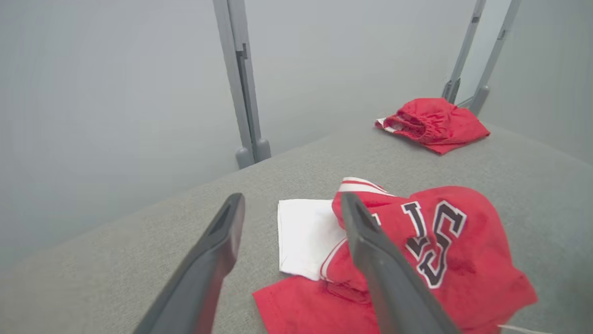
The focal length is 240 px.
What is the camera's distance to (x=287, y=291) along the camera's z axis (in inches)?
8.63

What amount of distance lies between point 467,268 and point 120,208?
2.295 ft

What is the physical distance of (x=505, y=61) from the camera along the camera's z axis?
2.951 feet

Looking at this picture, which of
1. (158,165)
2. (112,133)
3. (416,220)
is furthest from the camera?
(158,165)

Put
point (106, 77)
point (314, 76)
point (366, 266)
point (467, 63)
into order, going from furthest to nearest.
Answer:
1. point (467, 63)
2. point (314, 76)
3. point (106, 77)
4. point (366, 266)

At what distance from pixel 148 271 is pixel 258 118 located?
0.513m

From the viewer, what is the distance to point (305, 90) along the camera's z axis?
2.426 feet

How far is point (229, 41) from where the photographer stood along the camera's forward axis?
0.562 m

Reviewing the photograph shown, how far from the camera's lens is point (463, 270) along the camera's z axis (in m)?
0.164

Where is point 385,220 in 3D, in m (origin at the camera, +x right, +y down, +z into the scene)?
(0.070, 0.042, 0.189)

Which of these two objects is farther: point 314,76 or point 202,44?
point 314,76

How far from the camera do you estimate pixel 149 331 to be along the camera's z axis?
52mm

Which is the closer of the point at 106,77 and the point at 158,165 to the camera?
the point at 106,77

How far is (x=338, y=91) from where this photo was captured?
811 mm

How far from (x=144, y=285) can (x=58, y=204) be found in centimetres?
44.6

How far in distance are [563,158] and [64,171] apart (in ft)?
3.094

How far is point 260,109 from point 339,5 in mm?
344

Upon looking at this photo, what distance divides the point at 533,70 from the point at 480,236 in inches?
40.46

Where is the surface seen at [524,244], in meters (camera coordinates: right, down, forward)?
(0.268, 0.090, 0.268)

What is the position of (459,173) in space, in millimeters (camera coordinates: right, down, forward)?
(253, 9, 371)

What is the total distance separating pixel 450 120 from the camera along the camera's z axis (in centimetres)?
44.9

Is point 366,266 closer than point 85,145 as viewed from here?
Yes

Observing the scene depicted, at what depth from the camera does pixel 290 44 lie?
643mm
